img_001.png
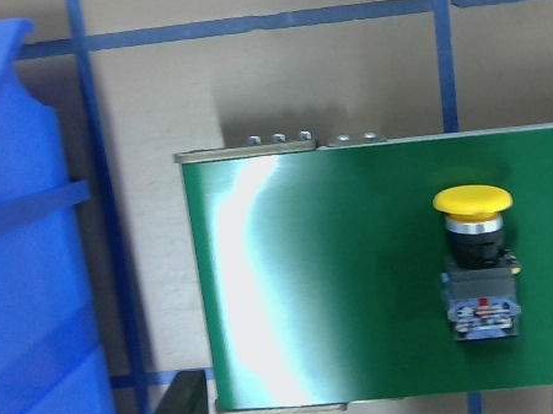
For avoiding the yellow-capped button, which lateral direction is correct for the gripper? Left
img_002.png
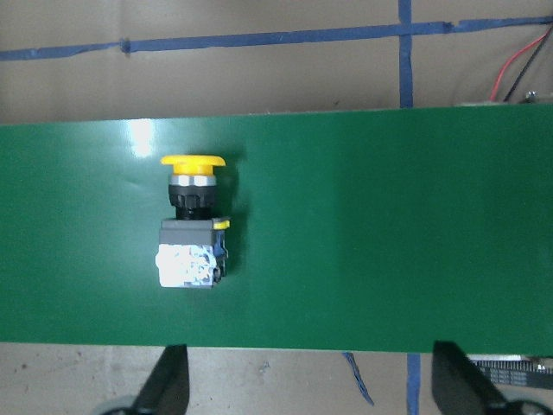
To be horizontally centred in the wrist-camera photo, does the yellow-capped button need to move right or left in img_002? Right
